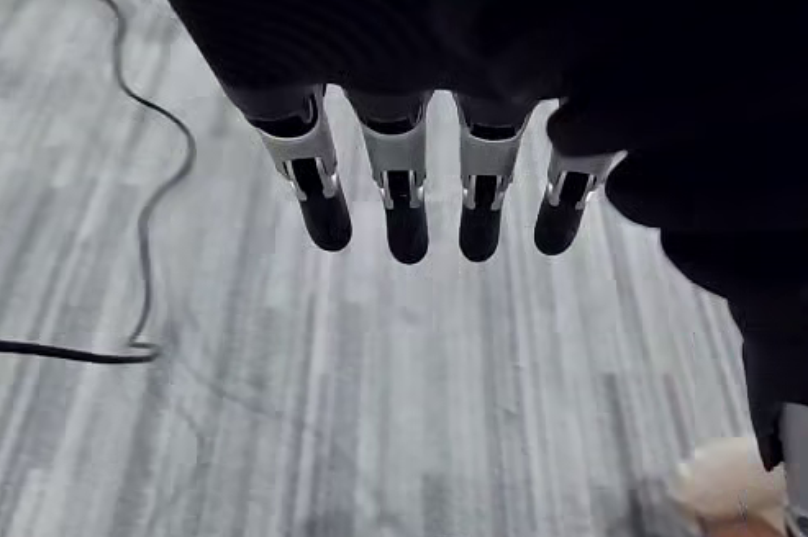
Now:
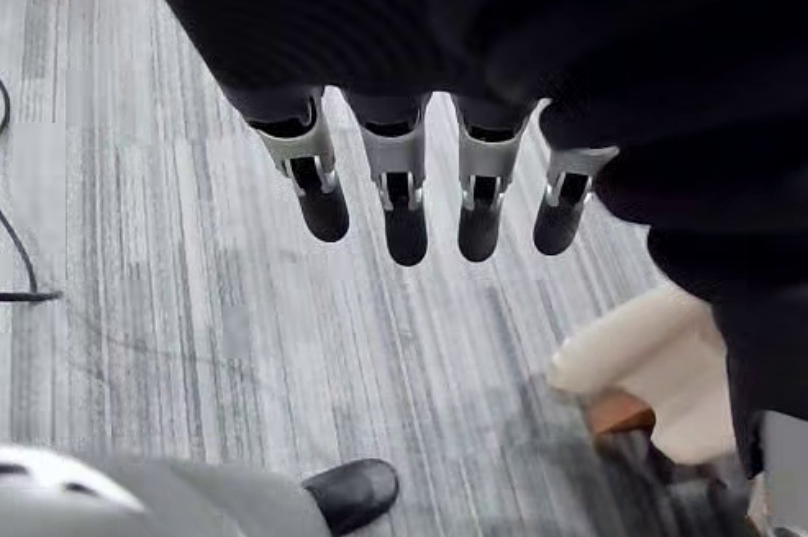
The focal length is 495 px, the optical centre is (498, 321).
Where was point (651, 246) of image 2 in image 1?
on the gripper
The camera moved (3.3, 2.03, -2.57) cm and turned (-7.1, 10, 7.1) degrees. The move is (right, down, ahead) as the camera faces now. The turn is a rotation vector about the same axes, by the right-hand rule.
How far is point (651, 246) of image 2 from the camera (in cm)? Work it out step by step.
In image 1: it moves with the camera, so can't triangulate
Depth by eye ≈ 7.2 cm
